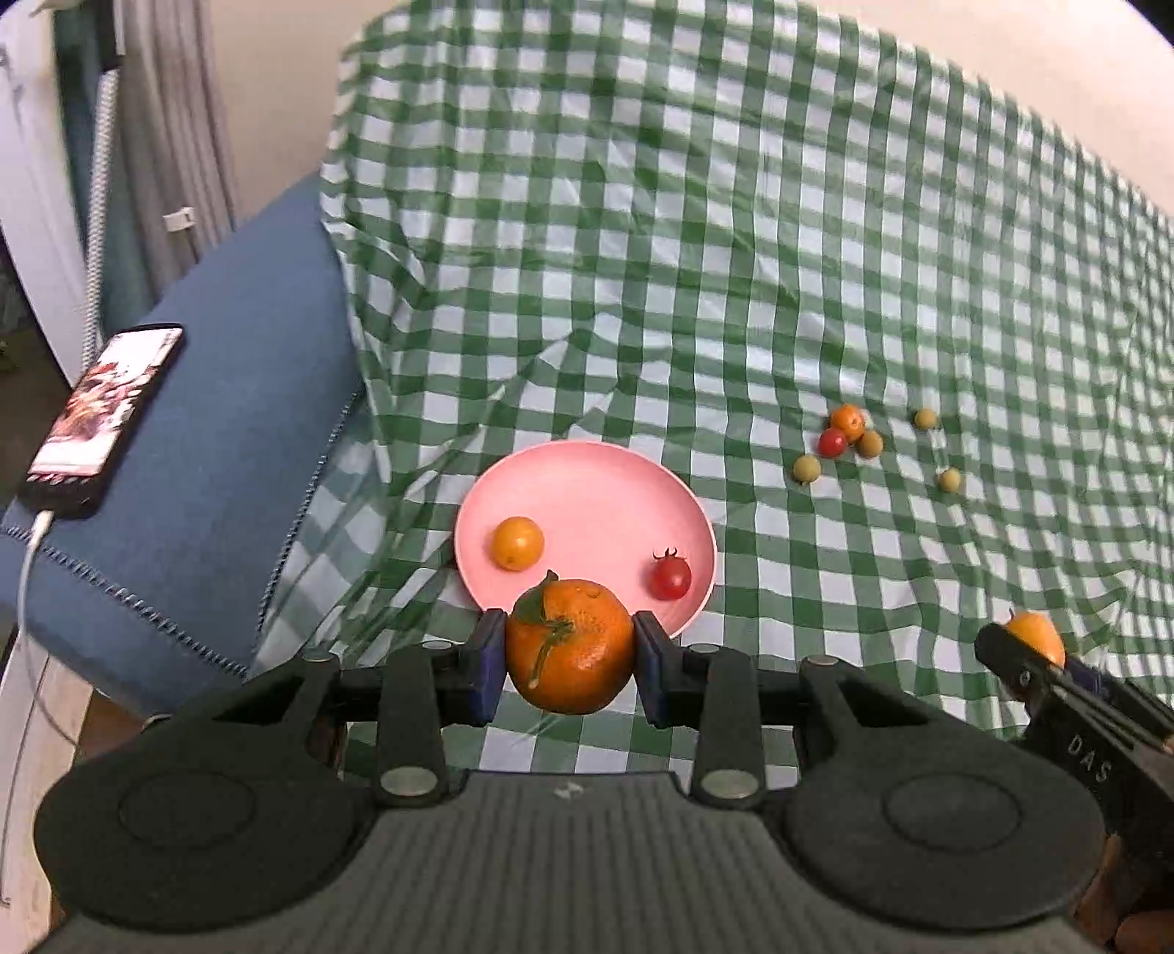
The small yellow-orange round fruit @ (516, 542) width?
It measures about 4.0 cm.
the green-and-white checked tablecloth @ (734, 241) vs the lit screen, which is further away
I'd go with the green-and-white checked tablecloth.
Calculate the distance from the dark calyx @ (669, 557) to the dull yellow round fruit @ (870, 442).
They're about 28.9 cm apart.
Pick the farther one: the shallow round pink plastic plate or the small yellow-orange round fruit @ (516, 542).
The shallow round pink plastic plate.
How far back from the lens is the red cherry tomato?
The depth is 51.2 cm.
